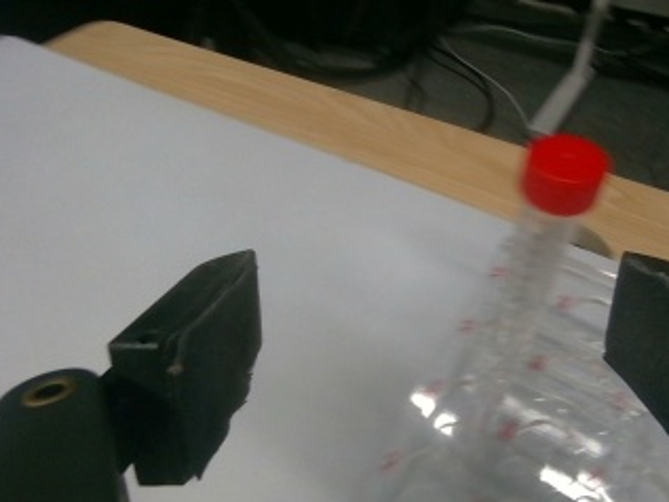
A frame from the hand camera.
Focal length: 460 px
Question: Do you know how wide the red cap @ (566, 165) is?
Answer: 1.8 cm

